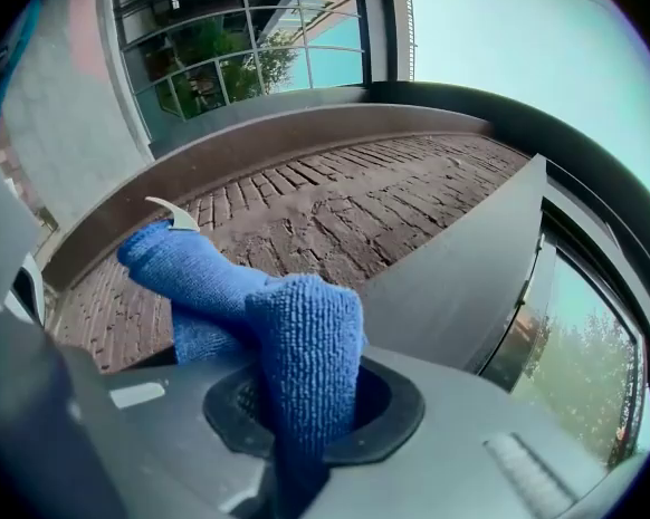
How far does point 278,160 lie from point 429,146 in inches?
37.64

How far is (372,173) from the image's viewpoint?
61.7cm

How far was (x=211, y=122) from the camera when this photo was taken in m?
2.37

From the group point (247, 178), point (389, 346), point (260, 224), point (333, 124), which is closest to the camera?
point (389, 346)

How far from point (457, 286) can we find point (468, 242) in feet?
0.28

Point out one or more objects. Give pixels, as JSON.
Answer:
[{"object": "cloth", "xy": [294, 338]}]

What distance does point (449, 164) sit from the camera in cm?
70.1

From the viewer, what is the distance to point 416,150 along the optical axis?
82.5 centimetres

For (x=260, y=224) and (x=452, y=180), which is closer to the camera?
(x=260, y=224)

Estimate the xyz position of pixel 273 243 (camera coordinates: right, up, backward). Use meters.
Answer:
(-0.126, 0.038, -0.400)

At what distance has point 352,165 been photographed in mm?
677

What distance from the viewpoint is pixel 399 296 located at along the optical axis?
161mm

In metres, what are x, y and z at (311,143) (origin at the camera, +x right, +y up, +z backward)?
(-0.072, 0.634, -0.813)

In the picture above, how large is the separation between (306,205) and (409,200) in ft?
1.05

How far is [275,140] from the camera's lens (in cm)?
72.0

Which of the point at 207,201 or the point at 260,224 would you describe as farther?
the point at 207,201

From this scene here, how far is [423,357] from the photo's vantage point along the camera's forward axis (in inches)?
4.72

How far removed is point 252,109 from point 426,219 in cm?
397.6
